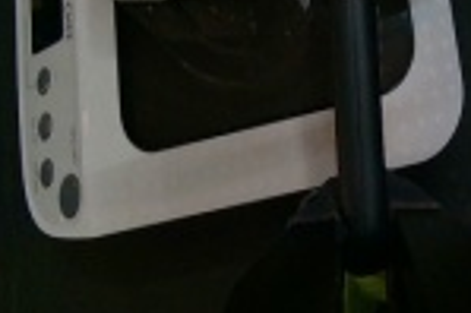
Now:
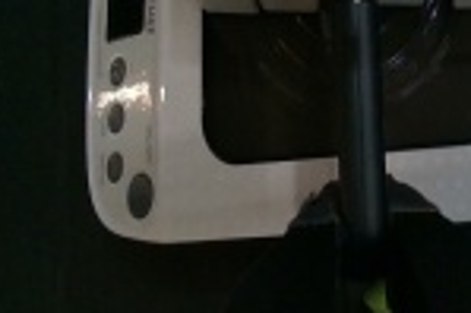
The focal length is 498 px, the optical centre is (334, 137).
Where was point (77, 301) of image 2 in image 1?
[29, 309]
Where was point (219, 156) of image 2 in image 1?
[139, 145]
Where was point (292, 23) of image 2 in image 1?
[200, 6]
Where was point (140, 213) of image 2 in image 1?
[70, 212]
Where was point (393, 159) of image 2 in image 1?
[302, 123]
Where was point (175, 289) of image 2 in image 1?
[118, 283]
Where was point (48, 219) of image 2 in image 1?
out of view
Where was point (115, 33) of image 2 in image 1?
[39, 45]
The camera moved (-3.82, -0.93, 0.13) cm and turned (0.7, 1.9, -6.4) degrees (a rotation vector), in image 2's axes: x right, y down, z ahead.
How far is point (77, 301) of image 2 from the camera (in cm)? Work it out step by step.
Match in image 1: (29, 309)
Lens distortion: small, but non-square pixels can throw off triangulation
Estimated depth ≈ 21.2 cm
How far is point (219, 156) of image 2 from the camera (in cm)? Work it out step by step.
Match in image 1: (139, 145)
Lens distortion: small
Without the rotation = (139, 145) rotated by (-0.7, -1.9, 6.4) degrees = (120, 128)
Disparity in x = 120 − 219 = -99 px
Pixels from centre = 120 − 334 = -214 px
Depth = (focal length × move right − pixels from centre × move ahead) / disparity = (498 × (-3.82) − (-214) × 0.13) / (-99) = (-1902.36 − (-27.82)) / (-99) = -1874.54 / (-99) = 18.9 cm
